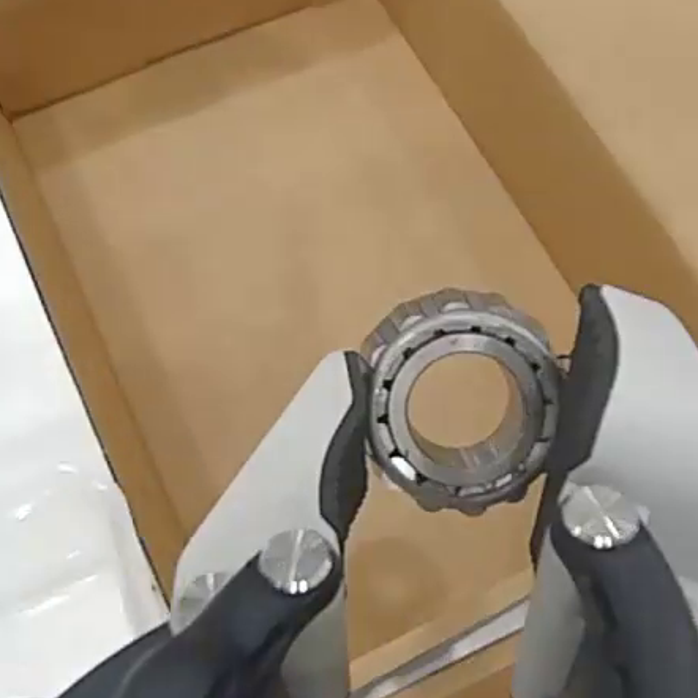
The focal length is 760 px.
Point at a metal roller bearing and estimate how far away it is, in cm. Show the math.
Location: (493, 469)
Edge pixels: (461, 291), (461, 510)
Span in pixels = 510 − 291 = 219 px
Actual span ≈ 3.7 cm
Distance from the camera = focal length × actual span / span in pixels = 760 × 3.7 / 219 = 12.8 cm
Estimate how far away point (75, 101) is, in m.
0.37
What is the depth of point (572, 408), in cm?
10.9
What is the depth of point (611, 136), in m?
0.29
